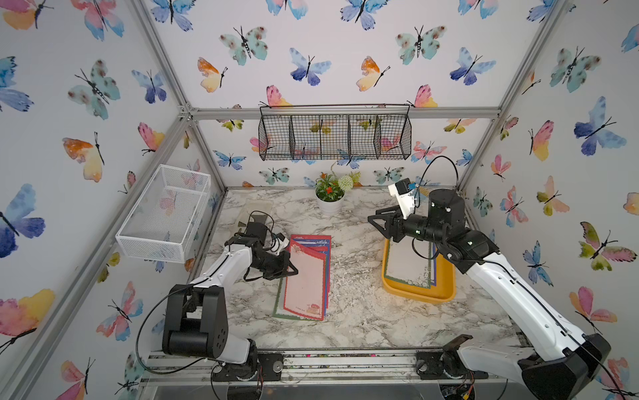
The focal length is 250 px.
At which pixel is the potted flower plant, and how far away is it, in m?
(330, 190), 1.016 m
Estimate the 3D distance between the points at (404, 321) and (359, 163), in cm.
68.8
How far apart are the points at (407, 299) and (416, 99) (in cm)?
73.3
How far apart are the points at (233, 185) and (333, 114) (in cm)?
63.9
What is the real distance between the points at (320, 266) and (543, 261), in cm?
72.9
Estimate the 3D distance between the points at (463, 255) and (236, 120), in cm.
92.7
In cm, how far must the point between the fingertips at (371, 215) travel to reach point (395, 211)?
8.4
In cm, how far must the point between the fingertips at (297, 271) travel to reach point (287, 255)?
10.1
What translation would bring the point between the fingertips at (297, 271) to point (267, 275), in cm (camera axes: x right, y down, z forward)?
-8.8, -0.3, -6.1
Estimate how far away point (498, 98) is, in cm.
93.1
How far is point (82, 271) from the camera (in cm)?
52.8
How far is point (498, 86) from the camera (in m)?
0.892
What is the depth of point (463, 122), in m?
1.006
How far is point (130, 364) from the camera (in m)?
0.702
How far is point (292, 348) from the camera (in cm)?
79.8
